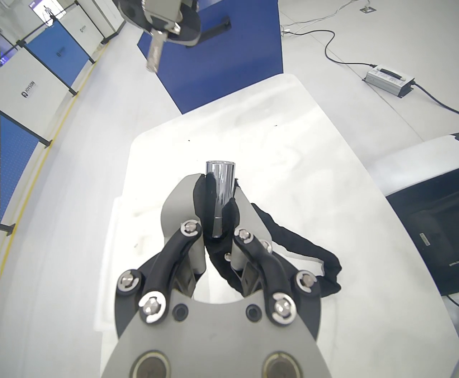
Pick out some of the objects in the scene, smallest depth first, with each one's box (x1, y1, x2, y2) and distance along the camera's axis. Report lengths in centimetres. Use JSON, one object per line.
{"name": "blue partition panel", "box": [138, 0, 283, 113], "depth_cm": 51.7}
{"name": "silver power adapter", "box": [364, 65, 415, 98], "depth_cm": 93.6}
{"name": "blue partition panel", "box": [27, 22, 88, 86], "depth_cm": 295.2}
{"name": "white partition panel", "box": [60, 6, 104, 55], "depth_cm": 354.4}

